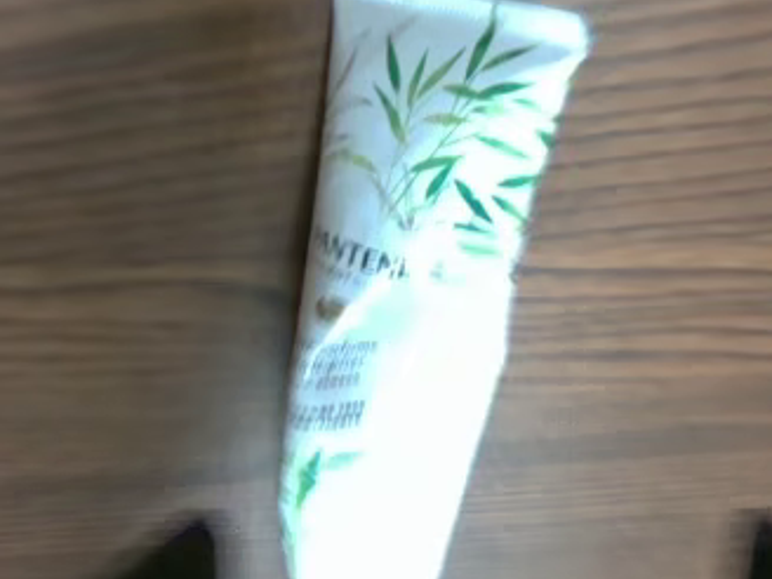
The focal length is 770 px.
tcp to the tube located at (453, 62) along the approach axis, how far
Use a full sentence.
The remaining forward travel before the fingers are even with the tube located at (453, 62) is 11.7 centimeters.
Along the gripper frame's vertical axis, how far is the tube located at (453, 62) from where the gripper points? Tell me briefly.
You'd move 3.8 centimeters up.
